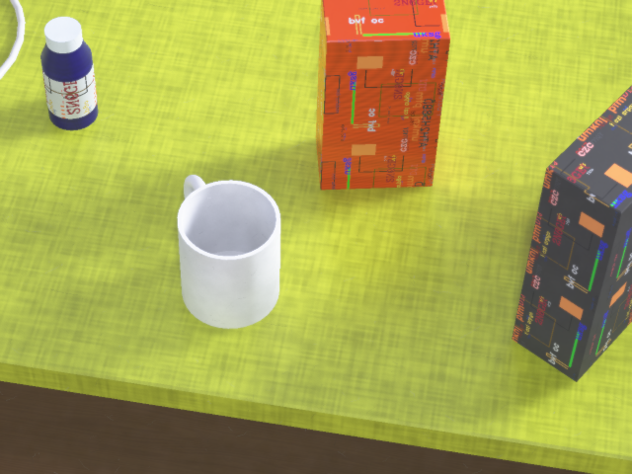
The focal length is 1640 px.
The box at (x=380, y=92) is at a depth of 1.3 m.
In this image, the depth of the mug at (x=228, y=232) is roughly 1.3 m.
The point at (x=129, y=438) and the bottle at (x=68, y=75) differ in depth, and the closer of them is the bottle at (x=68, y=75).
